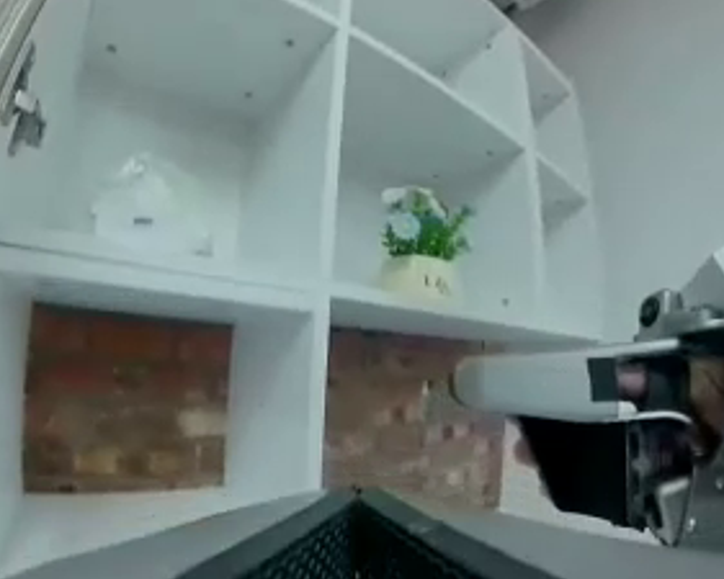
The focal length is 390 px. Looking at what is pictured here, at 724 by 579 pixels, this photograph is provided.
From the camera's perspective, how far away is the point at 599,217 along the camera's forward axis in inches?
43.66

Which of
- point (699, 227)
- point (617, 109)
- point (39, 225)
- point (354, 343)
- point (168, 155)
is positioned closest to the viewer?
point (39, 225)

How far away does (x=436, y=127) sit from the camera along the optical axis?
60.8 cm

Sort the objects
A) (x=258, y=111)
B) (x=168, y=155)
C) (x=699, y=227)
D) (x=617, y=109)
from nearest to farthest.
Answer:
(x=168, y=155), (x=258, y=111), (x=699, y=227), (x=617, y=109)

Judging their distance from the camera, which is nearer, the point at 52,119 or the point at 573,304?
the point at 52,119

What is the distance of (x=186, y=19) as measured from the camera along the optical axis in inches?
15.28

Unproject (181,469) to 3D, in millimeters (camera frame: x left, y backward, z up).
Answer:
(275, -527, -274)

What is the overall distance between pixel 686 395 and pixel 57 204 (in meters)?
0.611

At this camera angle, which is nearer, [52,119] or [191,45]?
[52,119]

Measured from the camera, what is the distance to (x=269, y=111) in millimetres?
540

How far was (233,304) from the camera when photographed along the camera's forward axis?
33.5cm

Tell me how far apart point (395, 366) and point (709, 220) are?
37.48 inches

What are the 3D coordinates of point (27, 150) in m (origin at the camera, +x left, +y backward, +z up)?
(0.283, -0.261, 0.121)

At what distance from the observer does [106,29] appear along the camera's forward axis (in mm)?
383

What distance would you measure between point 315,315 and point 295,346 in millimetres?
44

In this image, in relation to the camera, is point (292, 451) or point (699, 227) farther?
point (699, 227)

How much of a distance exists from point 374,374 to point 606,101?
119.3 cm

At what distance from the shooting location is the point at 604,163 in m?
1.115

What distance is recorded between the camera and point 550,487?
18.3cm

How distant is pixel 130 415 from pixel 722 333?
62.8 centimetres

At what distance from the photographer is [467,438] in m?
0.952

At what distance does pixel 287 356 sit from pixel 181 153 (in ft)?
1.163

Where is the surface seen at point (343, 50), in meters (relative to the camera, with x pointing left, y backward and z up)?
(0.021, -0.412, 0.278)
